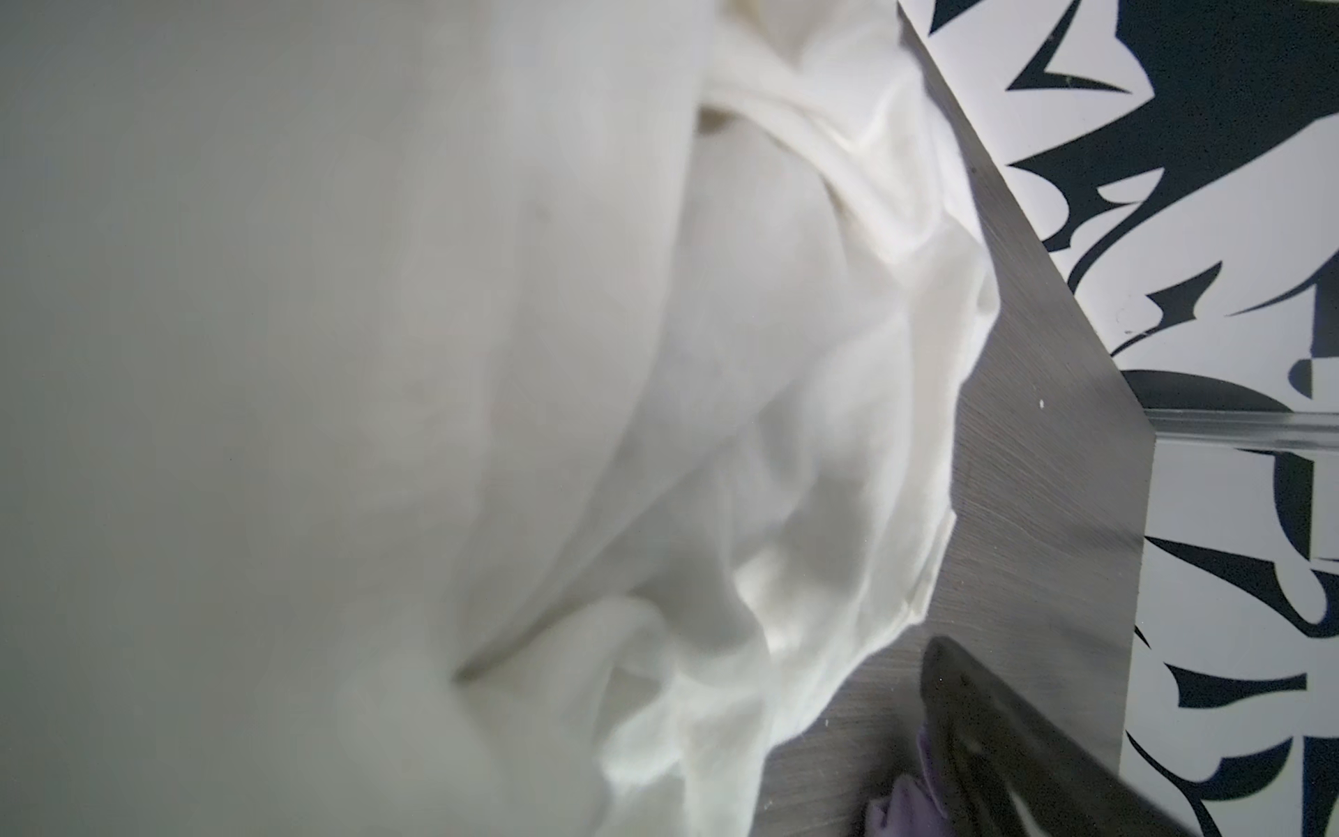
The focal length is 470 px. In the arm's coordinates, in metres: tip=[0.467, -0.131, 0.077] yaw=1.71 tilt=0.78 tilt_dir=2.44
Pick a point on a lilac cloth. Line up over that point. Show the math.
Lilac cloth: at (909, 812)
Spot straight below the gripper: (562, 581)
Error right in the image ≈ 0.178 m
Error up in the image ≈ -0.142 m
Image right, in the arm's axes = (cos(yaw), sin(yaw)) = (cos(1.71), sin(1.71)) = (-0.139, 0.990)
Image up, in the arm's axes = (-sin(yaw), cos(yaw)) = (-0.990, -0.139)
Move = error right × image right + error up × image up = 0.178 × (-0.139, 0.990) + (-0.142) × (-0.990, -0.139) = (0.116, 0.196) m
New position = tip + move = (0.467, -0.131) + (0.116, 0.196) = (0.583, 0.065) m
Length of the move = √(0.116² + 0.196²) = 0.228 m
Lined up already (within 0.02 m)? 0.228 ≥ 0.02, so no
